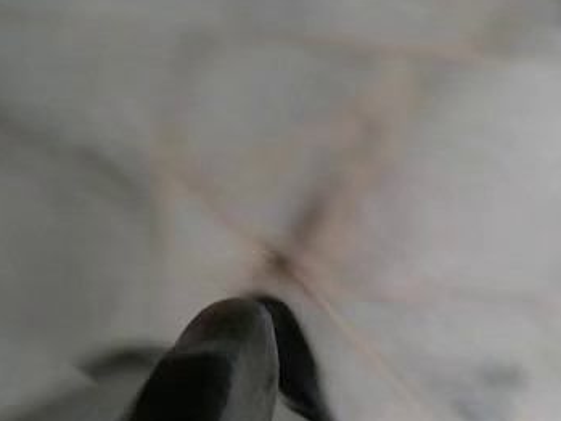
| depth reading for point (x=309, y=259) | 0.65m |
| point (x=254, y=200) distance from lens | 0.66m |
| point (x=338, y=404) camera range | 0.64m |
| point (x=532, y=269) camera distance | 0.62m |
